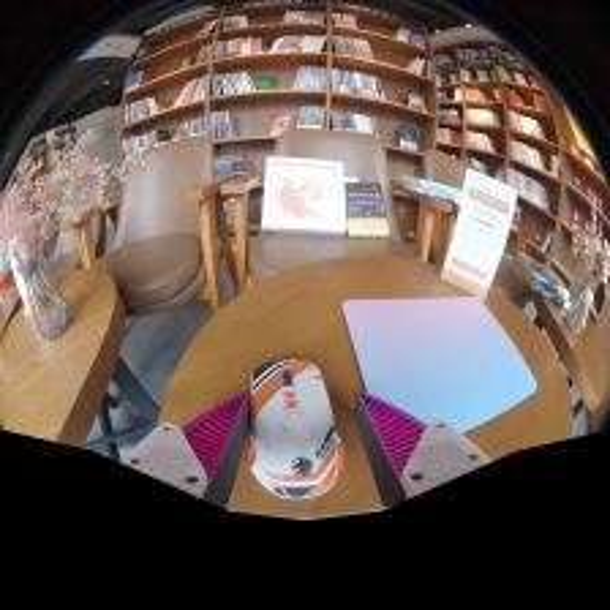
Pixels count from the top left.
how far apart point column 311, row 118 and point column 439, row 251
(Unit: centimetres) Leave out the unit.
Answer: 131.9
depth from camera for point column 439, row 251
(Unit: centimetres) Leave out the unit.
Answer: 66.8
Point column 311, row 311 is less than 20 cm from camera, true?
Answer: No.
